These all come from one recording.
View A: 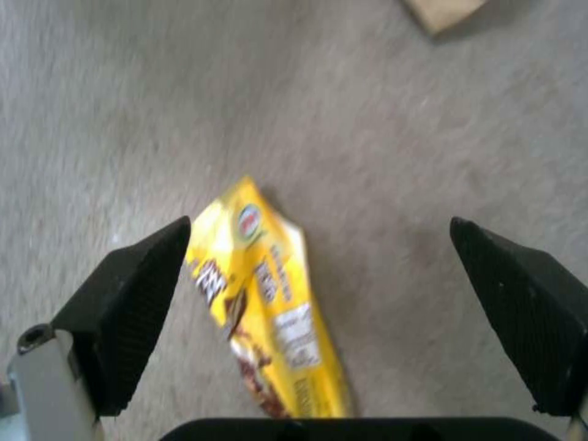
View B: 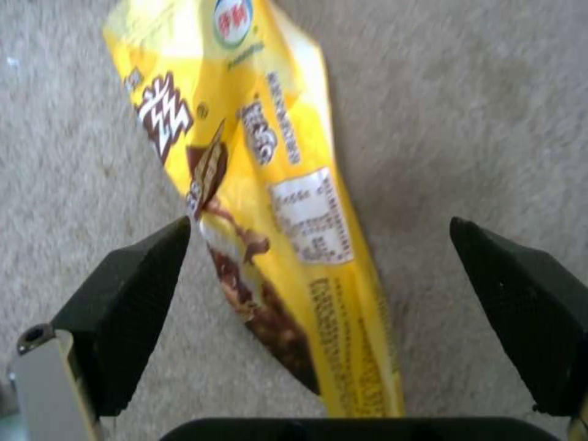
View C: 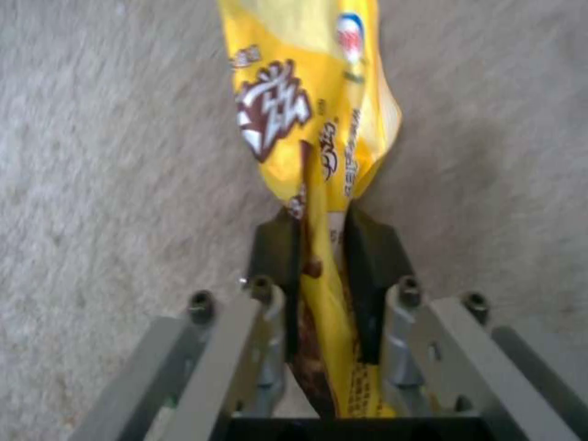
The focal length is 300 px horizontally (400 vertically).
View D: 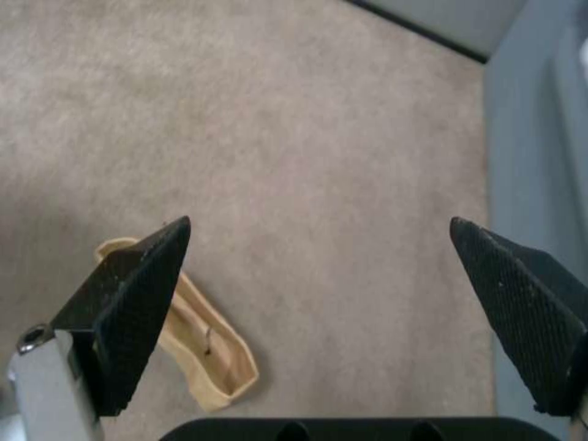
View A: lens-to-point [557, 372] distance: 7.3 cm
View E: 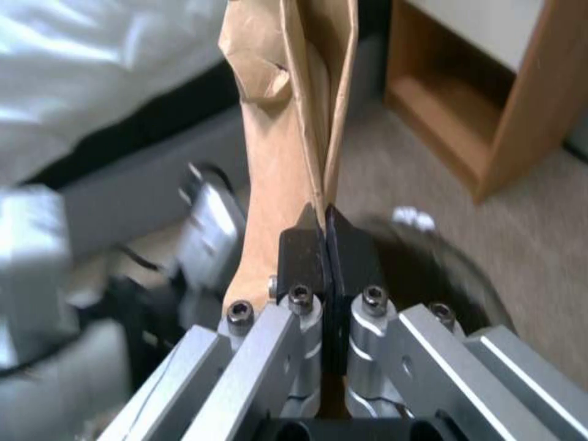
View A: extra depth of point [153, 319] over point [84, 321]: 2.3 cm
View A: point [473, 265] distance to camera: 10.8 cm
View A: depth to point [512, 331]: 8.8 cm
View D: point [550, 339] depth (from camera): 7.5 cm
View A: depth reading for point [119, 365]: 7.7 cm
